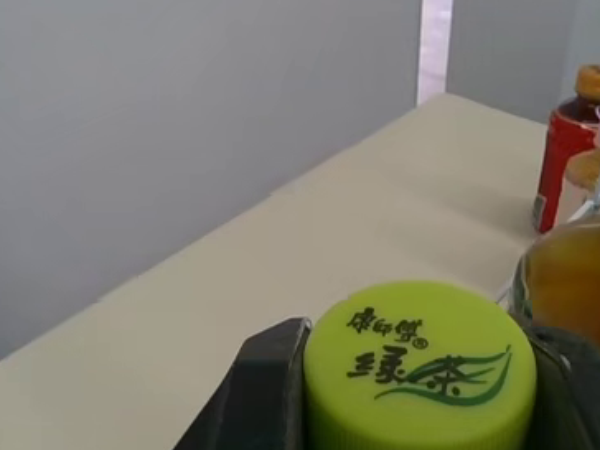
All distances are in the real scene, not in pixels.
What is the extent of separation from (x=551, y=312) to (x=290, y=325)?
0.194ft

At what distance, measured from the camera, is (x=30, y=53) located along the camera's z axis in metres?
0.594

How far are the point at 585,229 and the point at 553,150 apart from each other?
0.414 m

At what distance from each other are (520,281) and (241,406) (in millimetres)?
83

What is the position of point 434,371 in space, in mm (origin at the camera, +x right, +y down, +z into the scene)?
(16, 18, 77)

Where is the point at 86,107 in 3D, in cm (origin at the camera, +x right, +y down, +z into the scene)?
(-20.6, -11.2, 65.3)

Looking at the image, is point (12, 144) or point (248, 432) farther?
point (12, 144)

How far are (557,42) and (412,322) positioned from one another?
88.6 centimetres

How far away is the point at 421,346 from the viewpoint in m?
0.081

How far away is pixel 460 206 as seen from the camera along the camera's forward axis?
60.7 centimetres

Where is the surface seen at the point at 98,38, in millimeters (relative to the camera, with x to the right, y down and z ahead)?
(-188, -173, 635)

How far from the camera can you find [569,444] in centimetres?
6.6

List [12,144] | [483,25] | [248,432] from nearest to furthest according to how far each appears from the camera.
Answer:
[248,432]
[12,144]
[483,25]

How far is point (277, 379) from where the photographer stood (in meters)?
0.073

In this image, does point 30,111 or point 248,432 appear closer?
point 248,432

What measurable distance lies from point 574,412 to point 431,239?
0.510 metres

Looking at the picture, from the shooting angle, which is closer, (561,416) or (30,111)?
(561,416)

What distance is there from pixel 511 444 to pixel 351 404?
0.064 feet

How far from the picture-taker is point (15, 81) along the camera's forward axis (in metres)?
0.593

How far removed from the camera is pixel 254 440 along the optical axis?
2.49 inches

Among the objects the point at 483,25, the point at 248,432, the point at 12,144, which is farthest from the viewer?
the point at 483,25

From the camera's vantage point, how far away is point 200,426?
0.068 m

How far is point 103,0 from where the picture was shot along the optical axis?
0.627m
